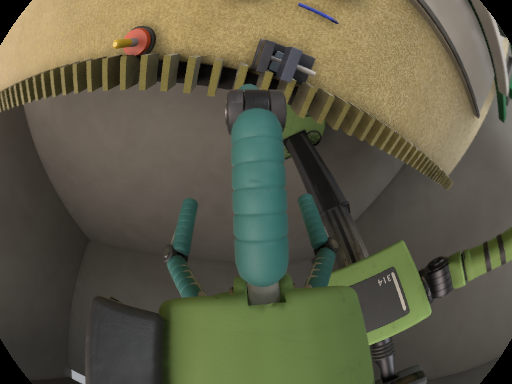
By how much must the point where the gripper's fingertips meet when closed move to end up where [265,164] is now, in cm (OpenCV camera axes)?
(0.8, 0.8, -9.1)

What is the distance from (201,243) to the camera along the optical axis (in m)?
2.520

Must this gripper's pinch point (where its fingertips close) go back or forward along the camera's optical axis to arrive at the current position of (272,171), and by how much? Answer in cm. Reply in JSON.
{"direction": "back", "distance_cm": 9.1}

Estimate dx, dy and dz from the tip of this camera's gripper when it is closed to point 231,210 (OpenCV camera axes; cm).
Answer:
(-27.5, 22.6, 188.7)

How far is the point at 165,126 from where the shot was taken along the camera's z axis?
119.8cm

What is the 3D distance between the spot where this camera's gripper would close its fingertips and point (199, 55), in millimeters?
368

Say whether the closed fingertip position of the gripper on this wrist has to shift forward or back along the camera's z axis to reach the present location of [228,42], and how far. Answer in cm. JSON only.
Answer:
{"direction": "forward", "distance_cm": 16.5}

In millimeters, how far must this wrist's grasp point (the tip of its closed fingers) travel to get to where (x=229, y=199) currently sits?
1773

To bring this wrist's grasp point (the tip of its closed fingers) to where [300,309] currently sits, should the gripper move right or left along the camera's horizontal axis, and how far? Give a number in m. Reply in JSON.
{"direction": "right", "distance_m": 0.016}

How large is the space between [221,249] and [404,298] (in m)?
2.701

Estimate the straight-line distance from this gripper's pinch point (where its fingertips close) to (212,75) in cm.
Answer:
28.9

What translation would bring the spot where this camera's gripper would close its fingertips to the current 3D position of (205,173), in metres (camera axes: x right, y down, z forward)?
(-0.460, -0.157, 1.459)

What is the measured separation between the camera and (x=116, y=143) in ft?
3.930

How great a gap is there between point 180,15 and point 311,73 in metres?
0.333

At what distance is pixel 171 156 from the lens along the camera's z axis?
1.404 metres

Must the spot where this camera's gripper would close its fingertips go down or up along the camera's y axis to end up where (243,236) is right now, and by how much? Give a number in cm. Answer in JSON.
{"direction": "down", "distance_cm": 2.4}

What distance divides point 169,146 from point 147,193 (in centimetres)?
68.9

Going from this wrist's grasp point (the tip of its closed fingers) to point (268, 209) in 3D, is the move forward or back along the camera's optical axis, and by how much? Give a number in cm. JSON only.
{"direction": "back", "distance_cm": 9.2}

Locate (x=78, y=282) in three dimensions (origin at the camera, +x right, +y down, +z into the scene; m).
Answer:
(-3.112, 1.587, 1.687)

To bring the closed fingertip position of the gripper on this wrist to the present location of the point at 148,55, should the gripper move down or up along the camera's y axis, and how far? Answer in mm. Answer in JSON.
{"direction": "up", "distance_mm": 263}
